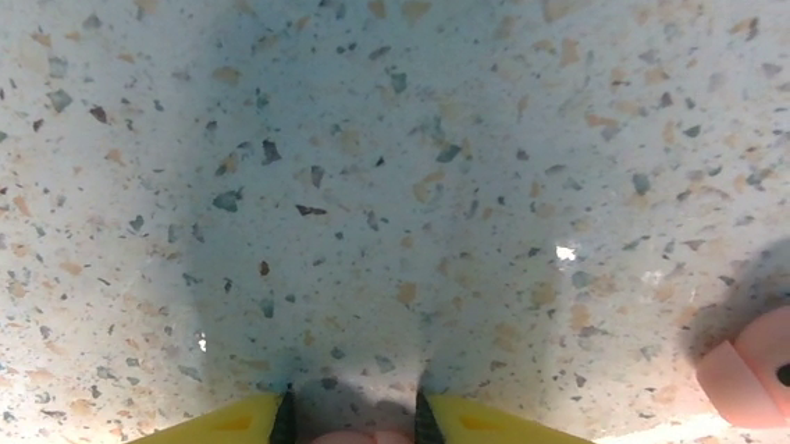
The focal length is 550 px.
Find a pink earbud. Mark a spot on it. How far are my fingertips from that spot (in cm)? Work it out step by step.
Where the fingertips would meet: at (355, 422), depth ≈ 9.3 cm
Pink earbud: at (744, 375), depth ≈ 7.4 cm
Forward = object depth − fingertip depth = 7.4 − 9.3 = -1.9 cm
Right of the fingertips ≈ 5.3 cm
Down from the fingertips ≈ -1.3 cm
Straight-line distance = √(forward² + right² + down²) = √((-1.9)² + 5.3² + (-1.3)²) = 5.8 cm
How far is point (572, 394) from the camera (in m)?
0.087
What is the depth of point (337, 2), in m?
0.067
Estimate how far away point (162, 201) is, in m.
0.079
